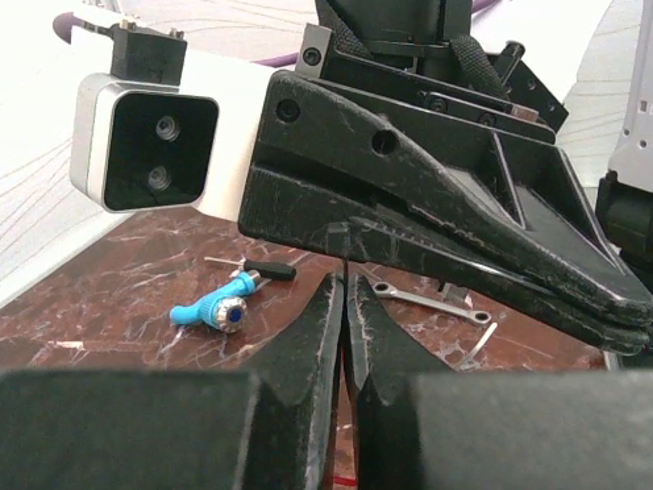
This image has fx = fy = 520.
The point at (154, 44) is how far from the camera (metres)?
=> Roughly 0.156 m
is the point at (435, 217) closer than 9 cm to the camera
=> No
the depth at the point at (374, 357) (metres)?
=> Roughly 0.087 m
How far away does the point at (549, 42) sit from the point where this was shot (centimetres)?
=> Roughly 26.6 cm
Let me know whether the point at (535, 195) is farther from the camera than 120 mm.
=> Yes
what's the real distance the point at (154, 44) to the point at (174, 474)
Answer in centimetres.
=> Roughly 15.2 cm
